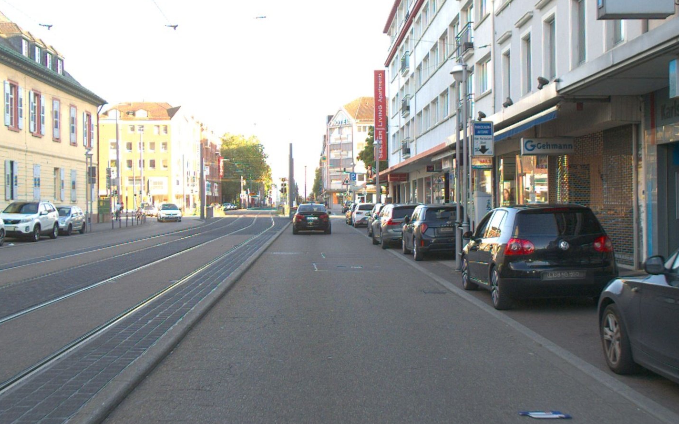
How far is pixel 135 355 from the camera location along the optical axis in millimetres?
7347

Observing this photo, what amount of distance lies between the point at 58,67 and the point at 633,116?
45.6m

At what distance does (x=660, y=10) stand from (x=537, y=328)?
715 centimetres

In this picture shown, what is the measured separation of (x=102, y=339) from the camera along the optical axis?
8.33m

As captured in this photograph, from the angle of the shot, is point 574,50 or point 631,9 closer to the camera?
point 631,9

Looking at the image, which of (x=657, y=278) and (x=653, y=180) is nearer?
(x=657, y=278)

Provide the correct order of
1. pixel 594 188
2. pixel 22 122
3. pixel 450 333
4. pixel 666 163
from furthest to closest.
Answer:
1. pixel 22 122
2. pixel 594 188
3. pixel 666 163
4. pixel 450 333

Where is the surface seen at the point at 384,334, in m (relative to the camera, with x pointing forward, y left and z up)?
(9.11, -0.53, -1.38)

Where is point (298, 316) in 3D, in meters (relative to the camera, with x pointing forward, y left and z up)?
(10.68, 0.57, -1.38)

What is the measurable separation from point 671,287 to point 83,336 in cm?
597

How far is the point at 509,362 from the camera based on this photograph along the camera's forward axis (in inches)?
299

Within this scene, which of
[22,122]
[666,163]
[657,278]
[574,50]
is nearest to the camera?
[657,278]

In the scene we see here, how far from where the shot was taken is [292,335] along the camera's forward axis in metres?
9.00

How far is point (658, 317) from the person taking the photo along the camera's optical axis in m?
6.20

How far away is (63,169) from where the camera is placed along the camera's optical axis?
1972 inches

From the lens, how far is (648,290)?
6548 millimetres

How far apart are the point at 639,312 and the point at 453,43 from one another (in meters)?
32.2

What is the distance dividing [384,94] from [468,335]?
59.0 meters

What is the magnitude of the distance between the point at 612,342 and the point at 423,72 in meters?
40.4

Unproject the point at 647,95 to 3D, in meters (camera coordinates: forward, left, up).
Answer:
(15.34, -6.14, 2.21)

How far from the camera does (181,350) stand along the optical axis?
8117mm

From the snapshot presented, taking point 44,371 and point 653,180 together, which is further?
point 653,180

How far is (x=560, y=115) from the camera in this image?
18.8m
